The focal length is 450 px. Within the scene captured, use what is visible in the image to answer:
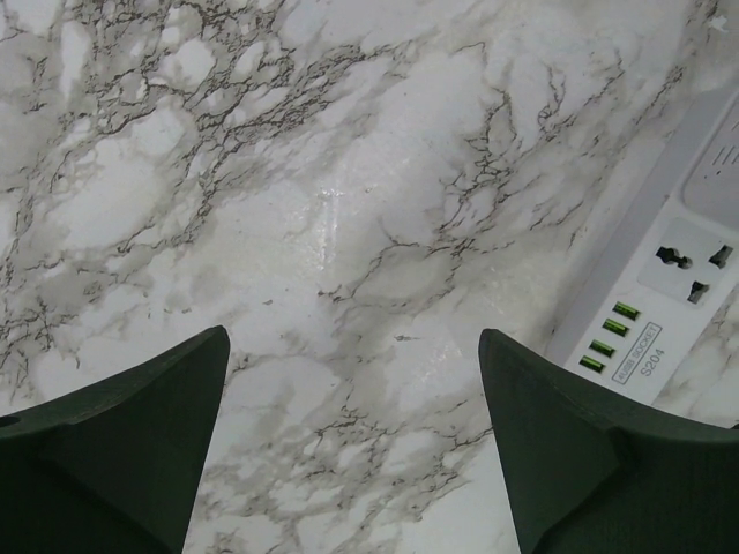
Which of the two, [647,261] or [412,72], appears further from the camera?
[412,72]

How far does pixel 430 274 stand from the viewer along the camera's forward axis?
25.7cm

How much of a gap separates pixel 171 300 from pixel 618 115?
0.895 ft

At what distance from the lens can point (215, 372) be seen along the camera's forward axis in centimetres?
13.8

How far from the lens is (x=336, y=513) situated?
0.30 metres

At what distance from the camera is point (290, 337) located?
277 millimetres

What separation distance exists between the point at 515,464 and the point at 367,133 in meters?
0.18

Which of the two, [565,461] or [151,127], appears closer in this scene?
[565,461]

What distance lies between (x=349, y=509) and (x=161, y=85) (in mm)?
286

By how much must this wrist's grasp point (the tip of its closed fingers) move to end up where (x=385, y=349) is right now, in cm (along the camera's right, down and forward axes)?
(1.4, 2.1, 12.2)

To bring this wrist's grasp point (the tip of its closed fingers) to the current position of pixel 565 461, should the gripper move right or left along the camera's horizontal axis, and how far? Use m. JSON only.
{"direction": "right", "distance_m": 0.043}

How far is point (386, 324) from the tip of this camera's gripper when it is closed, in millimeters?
119

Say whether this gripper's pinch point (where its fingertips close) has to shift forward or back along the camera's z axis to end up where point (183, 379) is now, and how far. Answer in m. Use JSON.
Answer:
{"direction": "back", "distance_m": 0.035}

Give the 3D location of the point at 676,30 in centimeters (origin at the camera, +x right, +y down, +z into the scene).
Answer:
(14.5, -12.1, 21.4)

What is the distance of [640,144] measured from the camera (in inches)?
8.95

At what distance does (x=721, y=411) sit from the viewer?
0.832 feet

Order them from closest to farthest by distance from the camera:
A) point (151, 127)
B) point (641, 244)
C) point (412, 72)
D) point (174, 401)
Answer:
point (174, 401) < point (641, 244) < point (412, 72) < point (151, 127)

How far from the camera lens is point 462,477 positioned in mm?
284

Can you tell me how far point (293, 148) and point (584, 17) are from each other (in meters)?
0.16

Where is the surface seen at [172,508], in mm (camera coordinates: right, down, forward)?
(-49, 55, 108)

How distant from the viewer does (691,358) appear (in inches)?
9.80

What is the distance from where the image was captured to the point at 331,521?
0.30 m

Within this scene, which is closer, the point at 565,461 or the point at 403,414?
the point at 565,461

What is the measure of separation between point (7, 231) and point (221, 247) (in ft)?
0.47

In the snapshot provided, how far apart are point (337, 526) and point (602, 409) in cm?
27.3

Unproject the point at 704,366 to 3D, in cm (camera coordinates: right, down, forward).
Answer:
(18.4, 4.7, 24.9)

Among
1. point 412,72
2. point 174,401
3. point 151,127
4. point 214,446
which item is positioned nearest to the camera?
point 174,401
